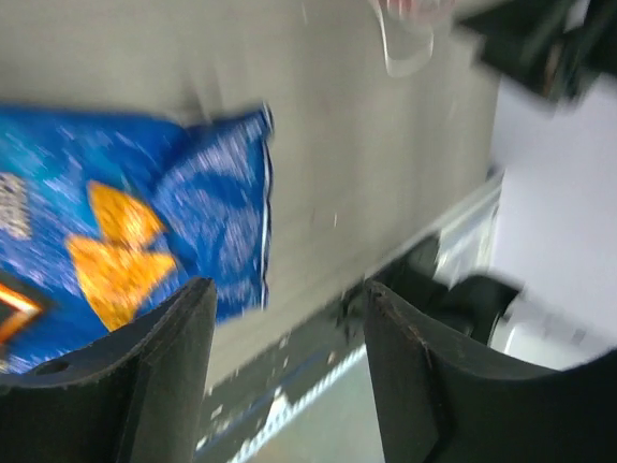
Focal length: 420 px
hey which is further back, the spot at x=287, y=343 or the spot at x=177, y=419
spot at x=287, y=343
Find the depth of the spot at x=161, y=186. (Unit: inches) Leave out the unit.
9.8
How far is the spot at x=50, y=35 from me, looking through this camera? (Unit: inches) Leave out the unit.
8.4
From where the camera stands, is the spot at x=303, y=77 or the spot at x=355, y=306 closer?
spot at x=303, y=77
Camera-to-spot at x=76, y=356 range? (Unit: inches) Leave out the unit.
3.1
